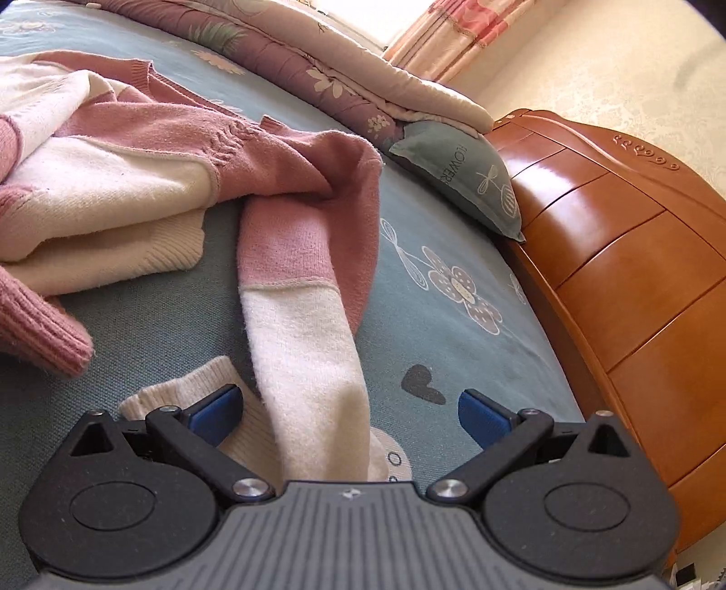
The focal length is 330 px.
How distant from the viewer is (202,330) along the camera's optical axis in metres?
0.16

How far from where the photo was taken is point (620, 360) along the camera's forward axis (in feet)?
1.58

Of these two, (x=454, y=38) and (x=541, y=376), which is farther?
(x=454, y=38)

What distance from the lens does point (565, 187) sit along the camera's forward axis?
0.83m

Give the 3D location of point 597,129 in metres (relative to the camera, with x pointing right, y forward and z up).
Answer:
(0.933, 0.882, 0.692)

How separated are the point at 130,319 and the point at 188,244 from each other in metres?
0.06

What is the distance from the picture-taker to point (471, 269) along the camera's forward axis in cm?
56.8

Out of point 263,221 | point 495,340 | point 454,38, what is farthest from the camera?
point 454,38

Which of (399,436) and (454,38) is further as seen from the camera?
(454,38)

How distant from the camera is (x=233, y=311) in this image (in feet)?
0.61

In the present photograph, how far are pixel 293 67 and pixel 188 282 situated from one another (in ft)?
2.76

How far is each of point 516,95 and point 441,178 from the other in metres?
1.51

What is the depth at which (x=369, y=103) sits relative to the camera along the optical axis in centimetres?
81.2

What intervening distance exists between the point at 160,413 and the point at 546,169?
1227 mm

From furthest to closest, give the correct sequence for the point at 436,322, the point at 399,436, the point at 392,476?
1. the point at 436,322
2. the point at 399,436
3. the point at 392,476

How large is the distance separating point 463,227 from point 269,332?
73.3 centimetres

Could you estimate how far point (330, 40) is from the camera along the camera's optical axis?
694mm

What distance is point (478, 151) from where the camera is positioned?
810 millimetres

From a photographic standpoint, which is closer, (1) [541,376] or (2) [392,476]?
(2) [392,476]

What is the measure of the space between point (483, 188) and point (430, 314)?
2.069ft

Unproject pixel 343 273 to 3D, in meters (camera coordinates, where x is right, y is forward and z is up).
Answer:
(-0.005, 0.243, 0.028)

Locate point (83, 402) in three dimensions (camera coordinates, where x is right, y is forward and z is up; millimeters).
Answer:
(-105, 99, -35)

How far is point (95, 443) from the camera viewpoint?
68mm
